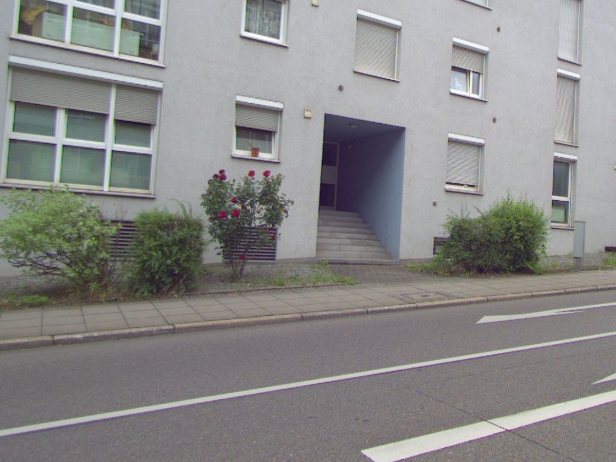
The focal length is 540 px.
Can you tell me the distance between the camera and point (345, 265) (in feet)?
43.2

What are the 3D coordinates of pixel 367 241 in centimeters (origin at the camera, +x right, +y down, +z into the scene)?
(172, 28, 1549)

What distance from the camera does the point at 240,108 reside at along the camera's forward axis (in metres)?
13.0

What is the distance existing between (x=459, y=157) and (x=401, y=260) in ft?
12.1

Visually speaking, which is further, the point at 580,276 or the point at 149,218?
the point at 580,276

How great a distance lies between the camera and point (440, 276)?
11.6m

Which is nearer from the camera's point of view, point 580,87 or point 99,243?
point 99,243

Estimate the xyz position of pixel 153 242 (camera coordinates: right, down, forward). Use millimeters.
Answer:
(-2602, 183, 9661)

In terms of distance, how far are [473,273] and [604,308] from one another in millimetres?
4117

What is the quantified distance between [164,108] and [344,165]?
23.3 ft

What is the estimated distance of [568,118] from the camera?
17571 mm

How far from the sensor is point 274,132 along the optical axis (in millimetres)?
13322

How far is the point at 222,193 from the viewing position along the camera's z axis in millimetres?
11743

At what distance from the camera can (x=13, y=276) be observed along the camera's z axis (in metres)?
10.9

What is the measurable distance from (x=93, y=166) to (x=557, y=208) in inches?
563

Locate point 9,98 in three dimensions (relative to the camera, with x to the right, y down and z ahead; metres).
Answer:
(-5.75, -2.49, 11.17)

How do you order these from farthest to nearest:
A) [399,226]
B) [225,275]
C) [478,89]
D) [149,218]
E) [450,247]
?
[478,89] → [399,226] → [450,247] → [225,275] → [149,218]

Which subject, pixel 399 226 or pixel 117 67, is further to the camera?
pixel 399 226

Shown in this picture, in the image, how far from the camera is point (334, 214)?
1632 centimetres

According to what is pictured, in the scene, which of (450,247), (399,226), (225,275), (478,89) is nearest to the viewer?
(225,275)

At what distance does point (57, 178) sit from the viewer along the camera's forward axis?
1161cm

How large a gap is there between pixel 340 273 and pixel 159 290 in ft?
12.8

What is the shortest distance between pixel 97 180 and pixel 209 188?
254 centimetres
